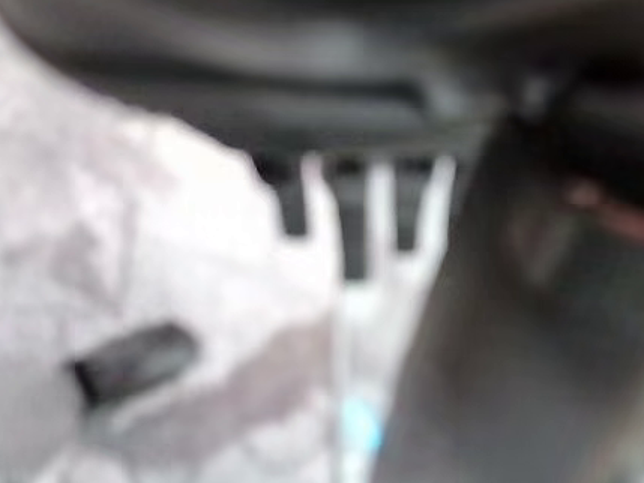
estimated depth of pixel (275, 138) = 3.0 inches.
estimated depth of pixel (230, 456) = 19.0 inches.
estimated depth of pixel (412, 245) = 6.1 inches.
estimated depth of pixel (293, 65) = 2.2 inches.
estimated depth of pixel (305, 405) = 20.2 inches.
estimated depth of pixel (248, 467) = 19.0 inches.
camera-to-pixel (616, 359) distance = 2.0 inches.
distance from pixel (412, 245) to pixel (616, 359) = 4.1 inches.
